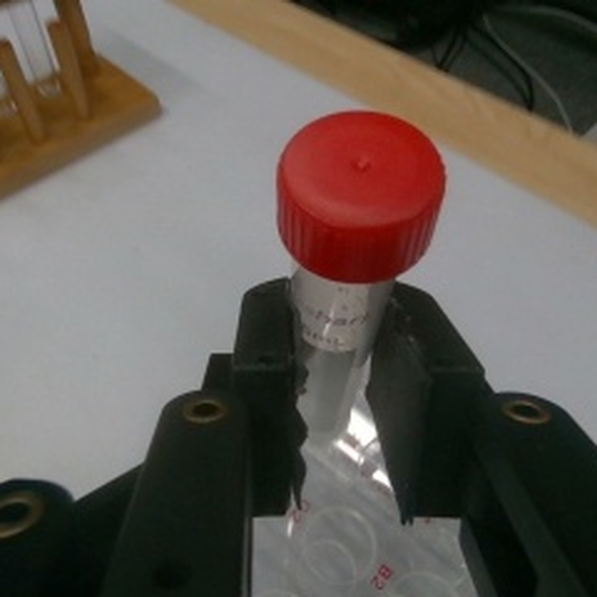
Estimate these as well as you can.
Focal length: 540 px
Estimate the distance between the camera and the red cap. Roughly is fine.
Approximately 6 centimetres.
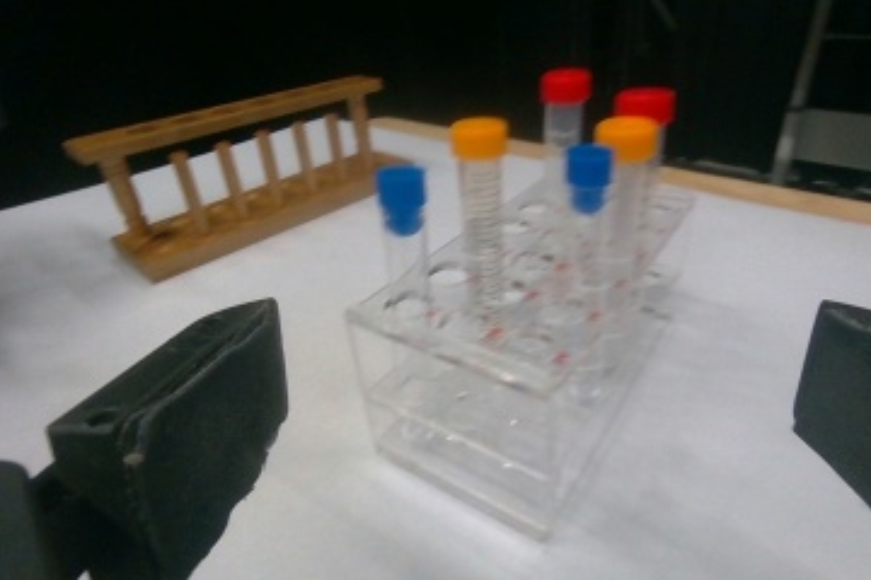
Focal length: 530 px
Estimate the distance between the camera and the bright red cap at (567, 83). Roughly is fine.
Approximately 23 centimetres.
